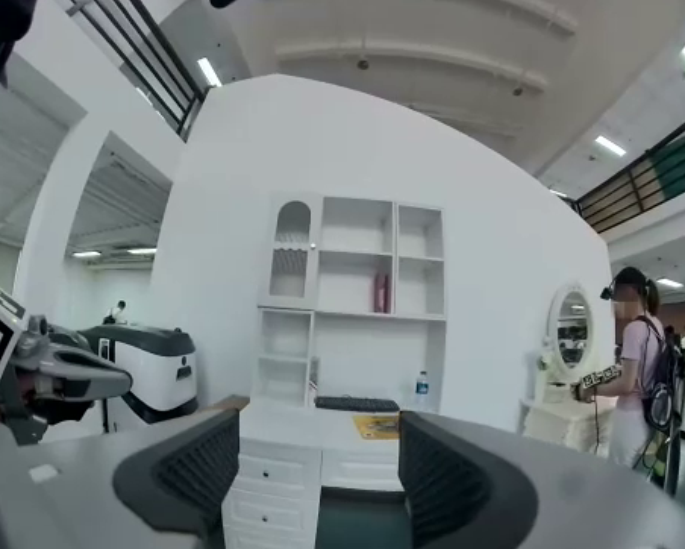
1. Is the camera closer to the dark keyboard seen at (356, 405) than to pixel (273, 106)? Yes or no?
Yes
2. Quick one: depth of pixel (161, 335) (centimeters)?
Around 97.3 cm
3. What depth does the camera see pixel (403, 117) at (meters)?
Around 1.750 m
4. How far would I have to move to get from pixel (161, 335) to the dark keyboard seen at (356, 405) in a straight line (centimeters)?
Around 112.2 cm
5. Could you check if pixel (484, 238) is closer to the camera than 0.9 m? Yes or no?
No
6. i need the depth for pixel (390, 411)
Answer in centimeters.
Around 106.5 cm
